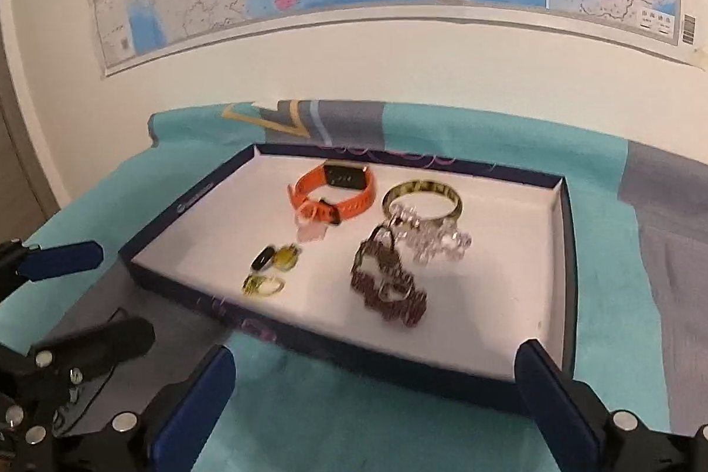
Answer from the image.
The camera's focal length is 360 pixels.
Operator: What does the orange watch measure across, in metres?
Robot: 0.069 metres.
